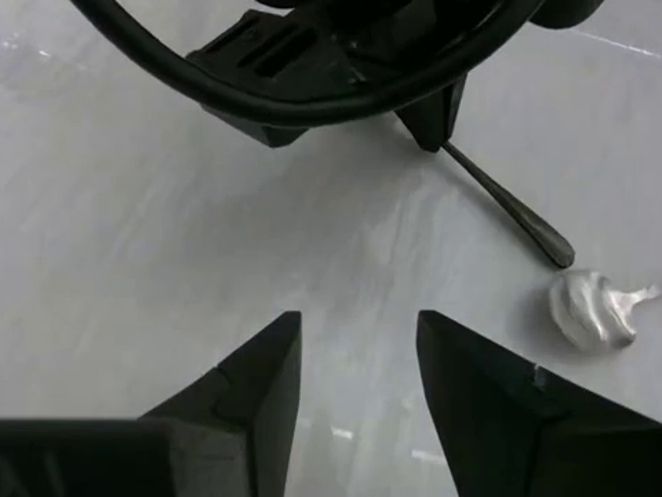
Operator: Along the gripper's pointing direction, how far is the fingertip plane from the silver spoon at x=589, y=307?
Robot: Around 7.0 centimetres to go.
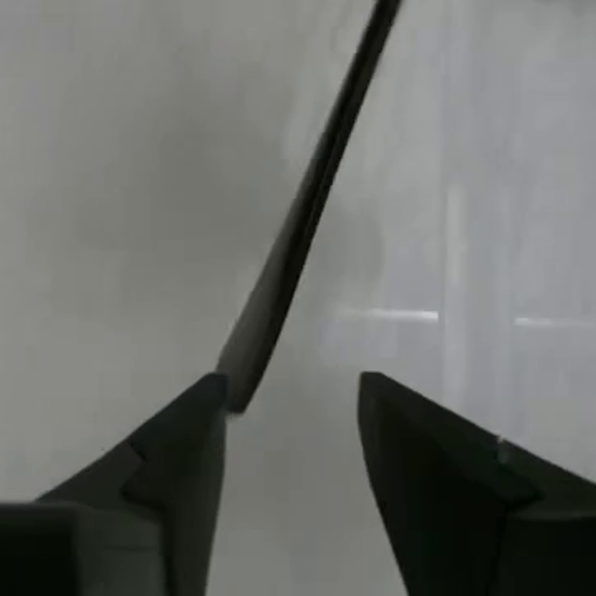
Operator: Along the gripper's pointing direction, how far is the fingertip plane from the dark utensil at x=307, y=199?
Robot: Around 9.1 centimetres to go.
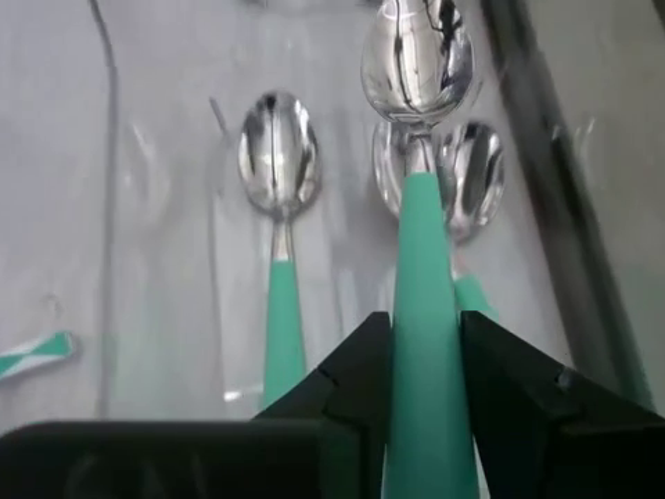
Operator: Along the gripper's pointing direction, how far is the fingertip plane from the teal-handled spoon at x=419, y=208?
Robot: Around 1.8 centimetres to go.
